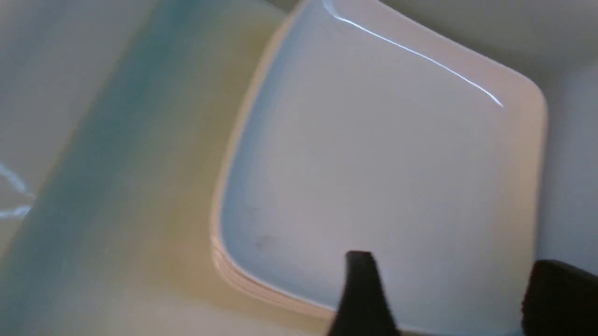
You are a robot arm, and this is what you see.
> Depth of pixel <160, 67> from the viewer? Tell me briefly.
Around 306 mm.
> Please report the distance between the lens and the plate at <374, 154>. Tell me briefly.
The depth is 301 mm.
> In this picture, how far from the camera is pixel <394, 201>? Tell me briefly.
Roughly 298 mm.
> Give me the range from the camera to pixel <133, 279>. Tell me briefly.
About 264 mm.
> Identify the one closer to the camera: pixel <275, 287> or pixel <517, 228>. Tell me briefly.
It's pixel <275, 287>.
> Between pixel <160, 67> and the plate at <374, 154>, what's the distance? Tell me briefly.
Around 167 mm.
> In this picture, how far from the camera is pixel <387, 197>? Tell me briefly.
Roughly 298 mm.
